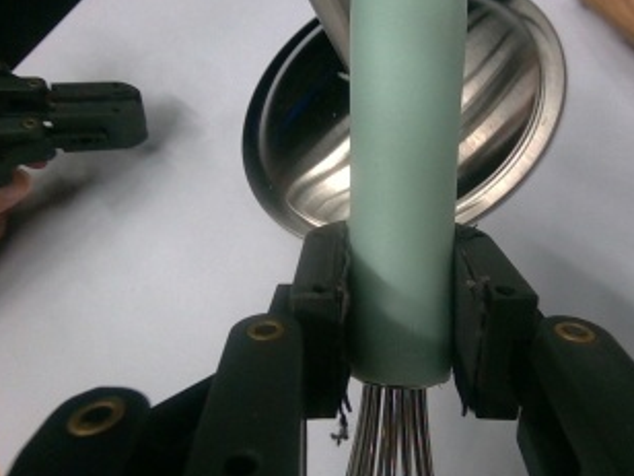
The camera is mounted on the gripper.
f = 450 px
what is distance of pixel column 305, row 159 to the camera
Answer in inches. ~8.1 in
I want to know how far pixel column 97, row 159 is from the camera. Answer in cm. ~27.9 cm
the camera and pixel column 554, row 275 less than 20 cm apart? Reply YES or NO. YES
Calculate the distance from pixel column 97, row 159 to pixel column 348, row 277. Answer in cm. ~23.9 cm
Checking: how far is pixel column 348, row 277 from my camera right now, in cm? ~9.3 cm
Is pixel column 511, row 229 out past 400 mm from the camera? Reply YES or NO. NO
